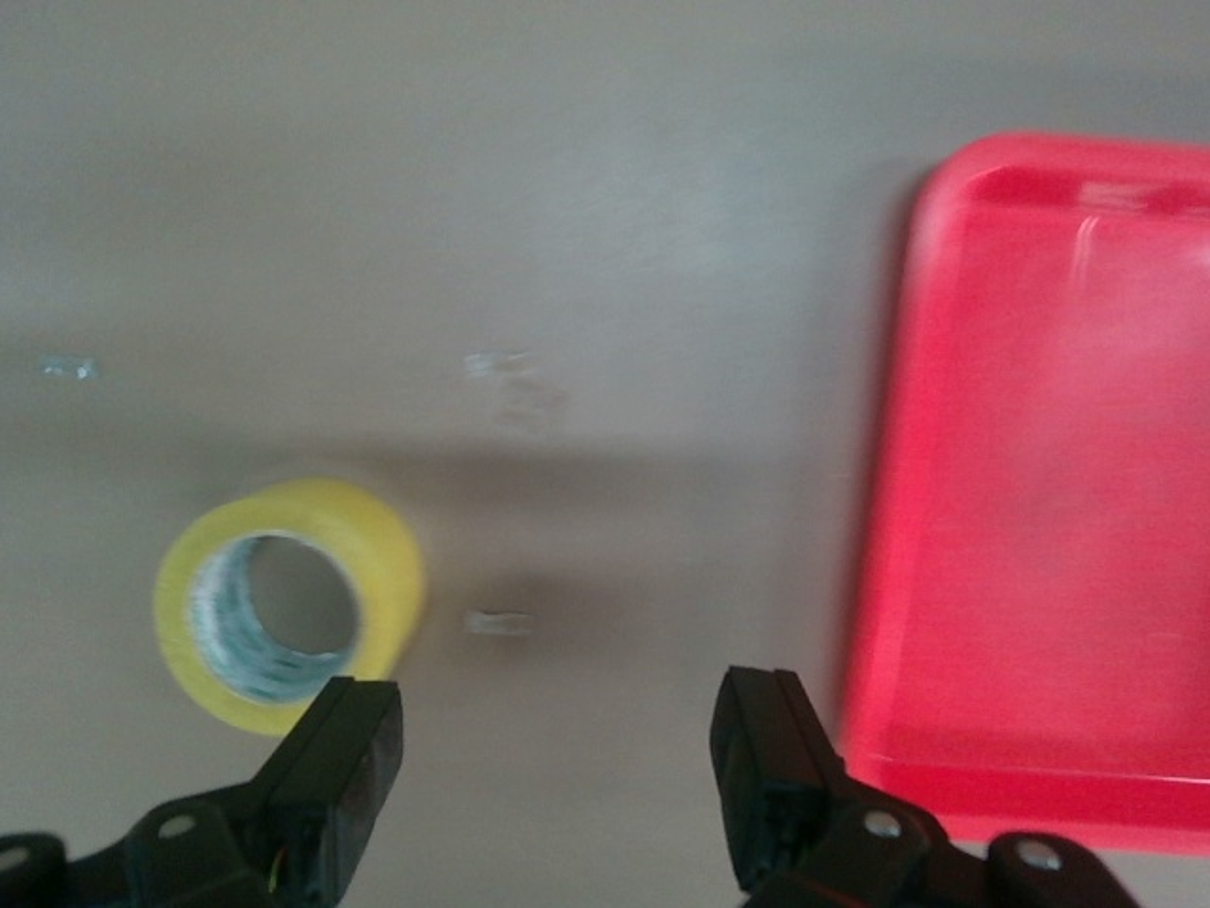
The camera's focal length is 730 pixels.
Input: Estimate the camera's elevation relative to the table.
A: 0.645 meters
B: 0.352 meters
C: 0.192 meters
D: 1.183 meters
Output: B
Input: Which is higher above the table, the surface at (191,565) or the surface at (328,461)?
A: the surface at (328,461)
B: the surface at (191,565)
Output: B
